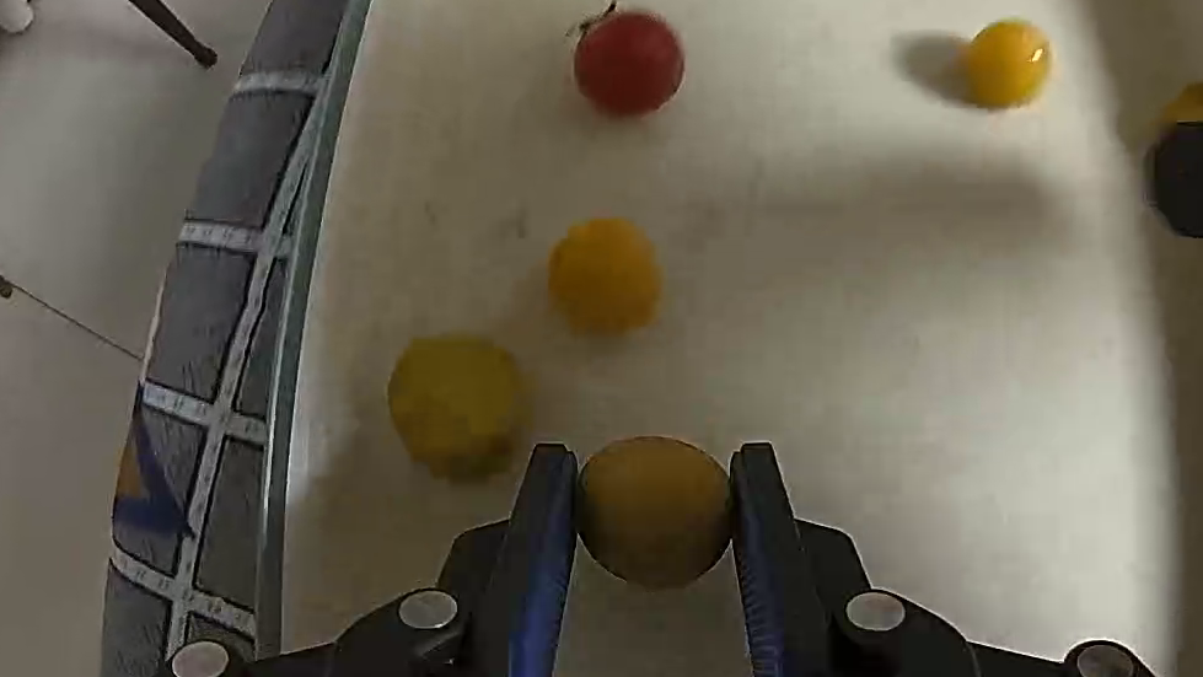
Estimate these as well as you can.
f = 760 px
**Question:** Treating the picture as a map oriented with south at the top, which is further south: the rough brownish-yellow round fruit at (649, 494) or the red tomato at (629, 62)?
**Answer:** the red tomato

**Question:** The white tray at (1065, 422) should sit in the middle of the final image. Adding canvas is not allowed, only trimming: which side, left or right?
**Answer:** left

